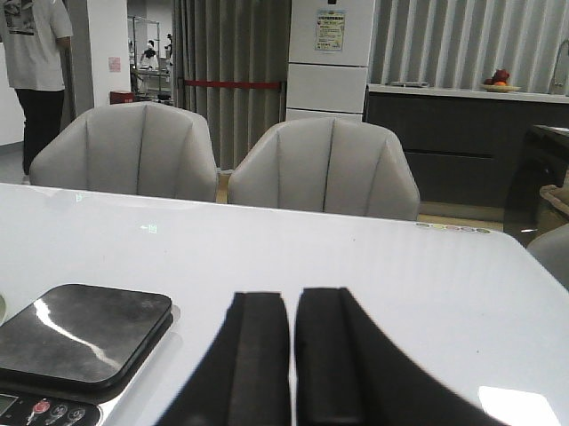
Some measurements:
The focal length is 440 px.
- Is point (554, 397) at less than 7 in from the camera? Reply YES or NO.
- NO
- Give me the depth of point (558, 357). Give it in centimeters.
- ~46.9 cm
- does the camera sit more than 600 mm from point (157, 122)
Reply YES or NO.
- YES
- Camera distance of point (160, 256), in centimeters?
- ~65.6 cm
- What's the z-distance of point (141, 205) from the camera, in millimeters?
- ~885 mm
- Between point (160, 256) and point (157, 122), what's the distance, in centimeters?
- ~66.7 cm
